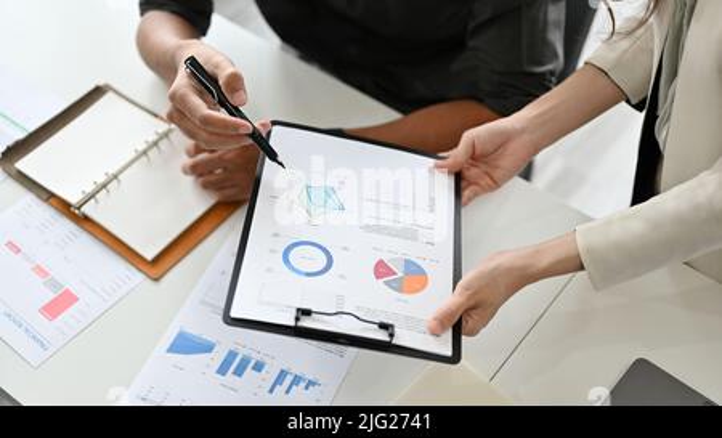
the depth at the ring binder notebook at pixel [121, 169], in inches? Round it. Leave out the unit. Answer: 51
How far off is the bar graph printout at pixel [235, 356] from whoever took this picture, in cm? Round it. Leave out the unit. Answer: 118
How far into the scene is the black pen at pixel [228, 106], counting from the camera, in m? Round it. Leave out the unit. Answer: 1.22
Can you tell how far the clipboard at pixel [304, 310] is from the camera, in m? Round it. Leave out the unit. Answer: 1.10
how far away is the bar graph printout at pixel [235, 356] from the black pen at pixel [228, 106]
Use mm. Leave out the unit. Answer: 273
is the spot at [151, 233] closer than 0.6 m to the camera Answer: No
